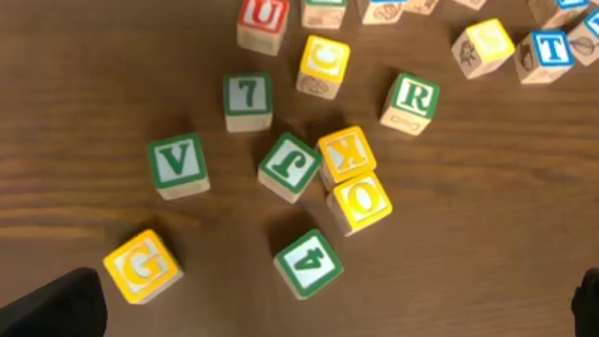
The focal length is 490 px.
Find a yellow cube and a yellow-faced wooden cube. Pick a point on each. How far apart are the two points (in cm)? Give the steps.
Yellow cube: at (144, 268), depth ≈ 26.9 cm
Yellow-faced wooden cube: at (324, 63), depth ≈ 33.2 cm
Difference across the image ≈ 15.6 cm
Depth difference = 33.2 - 26.9 = 6.3 cm
Distance = √(difference across the image² + depth difference²) = √(15.6² + 6.3²) = 16.8 cm
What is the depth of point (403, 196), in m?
0.34
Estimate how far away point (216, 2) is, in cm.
36.9
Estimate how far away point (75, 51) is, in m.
0.34
